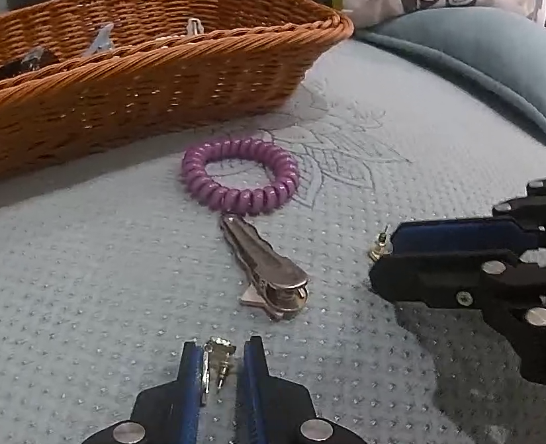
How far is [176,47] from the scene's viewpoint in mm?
165

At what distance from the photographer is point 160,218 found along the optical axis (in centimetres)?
17.1

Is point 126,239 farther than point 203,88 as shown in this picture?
No

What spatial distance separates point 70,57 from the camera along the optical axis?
0.282 metres

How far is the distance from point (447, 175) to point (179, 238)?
0.156m

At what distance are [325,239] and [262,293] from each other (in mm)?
42

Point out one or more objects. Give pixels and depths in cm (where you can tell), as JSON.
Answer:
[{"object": "silver hair clip", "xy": [269, 272], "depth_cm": 14.5}, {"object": "blue cushion", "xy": [509, 75], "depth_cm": 35.3}, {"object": "purple coil bracelet", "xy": [241, 173]}, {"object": "small gold earring", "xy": [216, 363], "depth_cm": 12.4}, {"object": "wicker basket", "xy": [67, 107], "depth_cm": 16.6}]

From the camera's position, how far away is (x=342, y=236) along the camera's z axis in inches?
6.80

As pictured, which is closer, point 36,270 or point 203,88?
point 36,270

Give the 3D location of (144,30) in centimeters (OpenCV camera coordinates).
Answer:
(-10.3, -16.4, 30.4)

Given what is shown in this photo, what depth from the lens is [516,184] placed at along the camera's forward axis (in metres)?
0.230

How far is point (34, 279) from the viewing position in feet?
0.461

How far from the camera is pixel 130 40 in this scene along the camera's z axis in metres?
0.301

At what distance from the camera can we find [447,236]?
14.7 cm

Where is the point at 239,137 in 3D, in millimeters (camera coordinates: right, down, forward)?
(-18, -48, 226)

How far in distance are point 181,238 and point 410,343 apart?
9.8cm

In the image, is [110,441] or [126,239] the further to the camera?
[126,239]

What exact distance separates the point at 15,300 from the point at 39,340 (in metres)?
0.023
